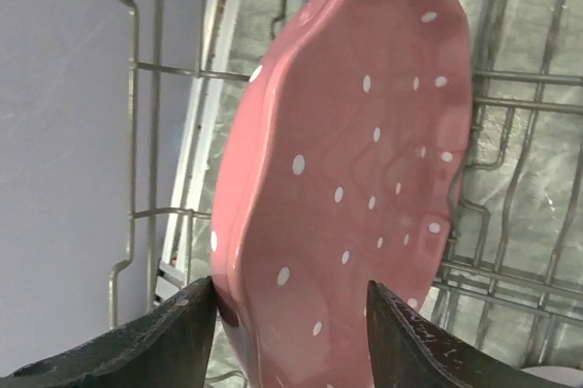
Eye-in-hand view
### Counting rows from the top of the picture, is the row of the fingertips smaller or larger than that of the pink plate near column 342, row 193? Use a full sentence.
The row number is larger for the fingertips.

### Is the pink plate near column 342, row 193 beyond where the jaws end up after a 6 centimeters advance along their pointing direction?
No

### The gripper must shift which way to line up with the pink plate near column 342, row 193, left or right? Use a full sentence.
To reach the pink plate near column 342, row 193, the hand has to go right.

